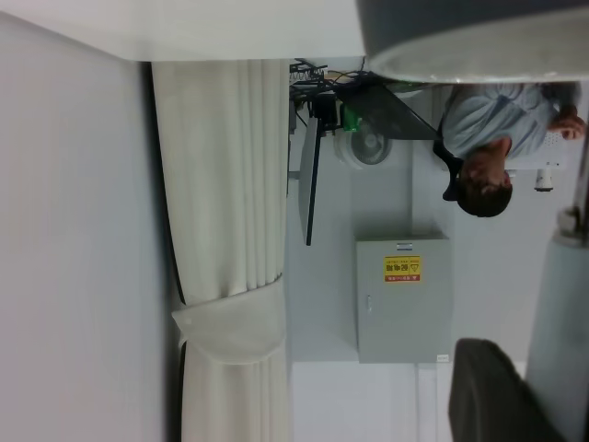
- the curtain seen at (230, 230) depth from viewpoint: 76 centimeters
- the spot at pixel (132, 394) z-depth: 68 centimeters
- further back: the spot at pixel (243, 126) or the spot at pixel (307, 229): the spot at pixel (307, 229)
